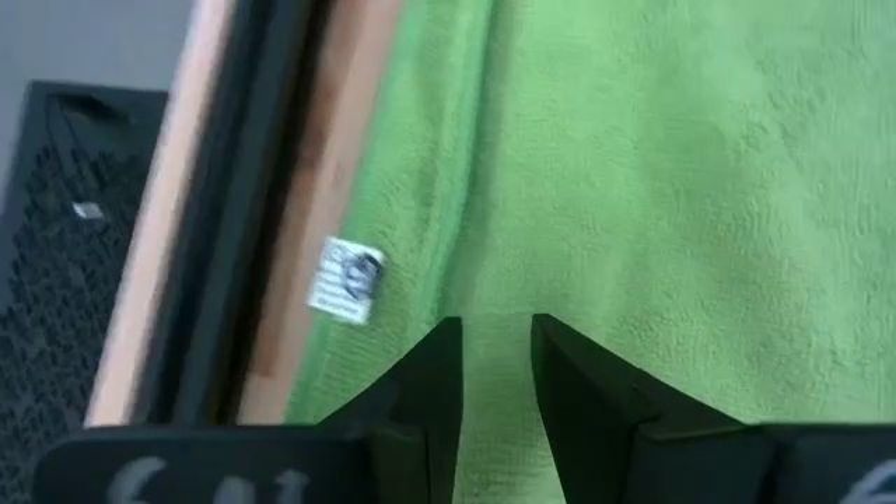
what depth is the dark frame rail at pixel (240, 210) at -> About 12.5 cm.
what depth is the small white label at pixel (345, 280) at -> About 12.7 cm.
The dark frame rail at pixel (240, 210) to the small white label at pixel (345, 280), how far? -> ~3.5 cm
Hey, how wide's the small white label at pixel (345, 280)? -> Around 1.7 cm, I'd say.
